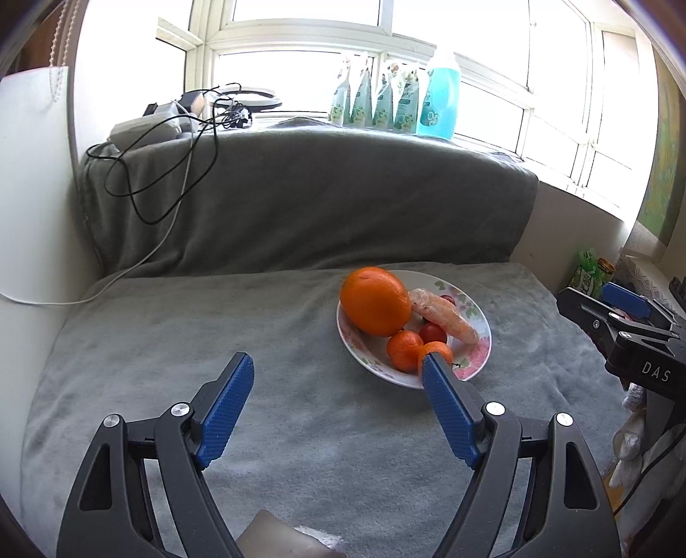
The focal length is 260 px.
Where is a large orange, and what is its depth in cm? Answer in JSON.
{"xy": [375, 301], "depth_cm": 24.4}
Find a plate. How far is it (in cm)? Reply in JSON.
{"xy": [368, 349], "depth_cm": 25.8}
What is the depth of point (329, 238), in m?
0.40
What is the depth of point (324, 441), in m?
0.19
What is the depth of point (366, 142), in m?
0.32
